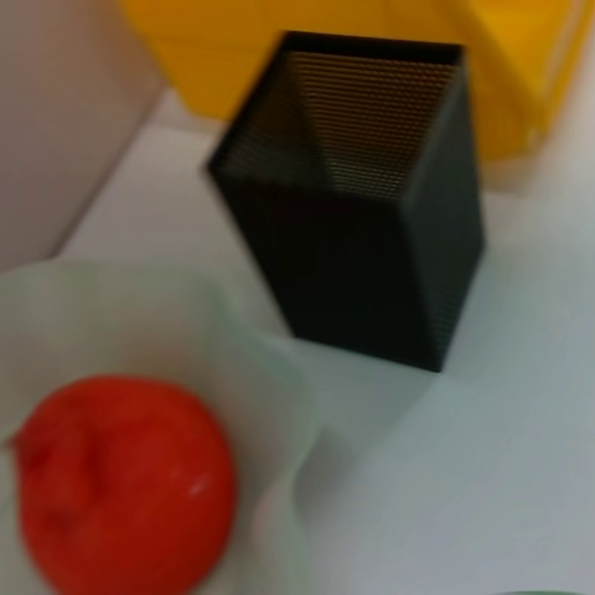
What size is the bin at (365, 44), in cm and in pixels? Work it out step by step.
Physical size: about 13.0 cm
Opposite edges: (334, 347), (359, 36)
Size in the image = sqrt((359 - 334)^2 + (347 - 36)^2) = 312 px
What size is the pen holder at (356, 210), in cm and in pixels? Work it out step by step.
Physical size: about 12.8 cm
Opposite edges: (334, 346), (359, 37)
Size in the image = sqrt((359 - 334)^2 + (346 - 37)^2) = 310 px
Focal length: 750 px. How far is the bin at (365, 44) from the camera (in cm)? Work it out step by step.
Depth = focal length * physical size / size in the image = 750 * 13.0 / 312 = 31.2 cm
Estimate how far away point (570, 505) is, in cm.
27.9
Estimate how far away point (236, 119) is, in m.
0.28
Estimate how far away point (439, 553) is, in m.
0.28
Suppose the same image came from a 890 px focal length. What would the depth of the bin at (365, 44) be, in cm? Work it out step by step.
Depth = focal length * physical size / size in the image = 890 * 13.0 / 312 = 37.1 cm
